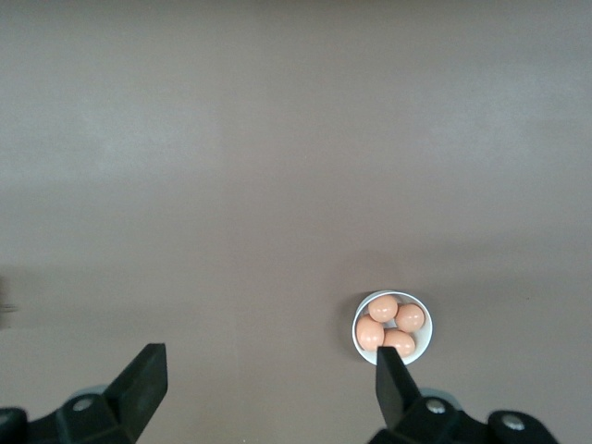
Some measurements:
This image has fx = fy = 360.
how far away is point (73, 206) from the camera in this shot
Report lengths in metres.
0.550 metres

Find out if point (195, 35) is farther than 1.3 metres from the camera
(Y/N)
N

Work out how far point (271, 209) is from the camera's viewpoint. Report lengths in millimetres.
549 millimetres

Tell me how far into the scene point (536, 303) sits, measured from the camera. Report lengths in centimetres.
56.5 centimetres

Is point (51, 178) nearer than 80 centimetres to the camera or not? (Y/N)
Y

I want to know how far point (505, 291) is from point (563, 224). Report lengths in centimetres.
13.6 centimetres

